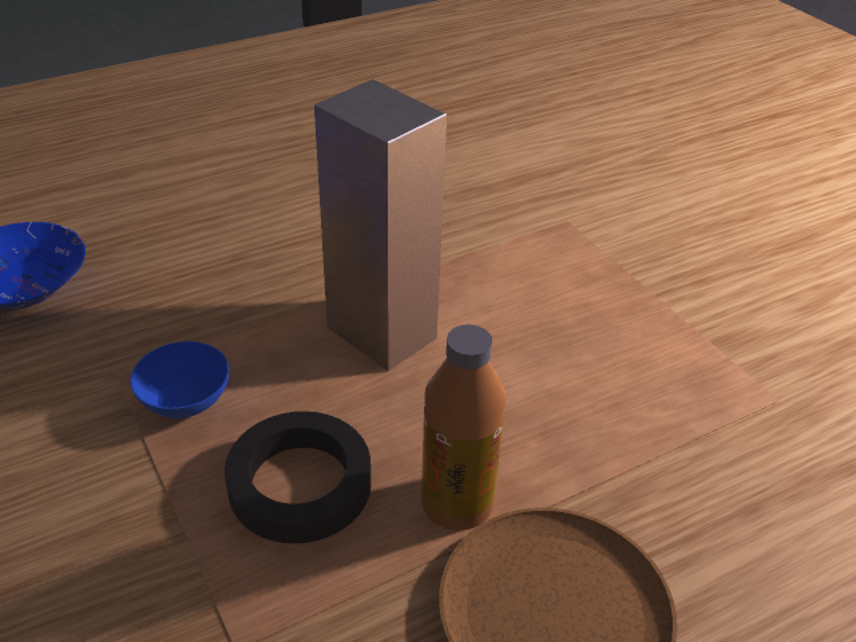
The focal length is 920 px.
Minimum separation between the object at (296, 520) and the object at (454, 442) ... 40 mm
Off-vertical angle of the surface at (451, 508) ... 0 degrees
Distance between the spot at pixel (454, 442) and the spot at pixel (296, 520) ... 135 mm
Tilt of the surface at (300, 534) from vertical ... 0 degrees
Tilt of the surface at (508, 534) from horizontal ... 21 degrees
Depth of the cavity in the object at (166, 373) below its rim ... 28 mm
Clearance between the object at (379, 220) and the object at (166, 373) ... 110 mm
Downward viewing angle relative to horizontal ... 41 degrees
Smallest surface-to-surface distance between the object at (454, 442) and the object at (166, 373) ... 184 mm
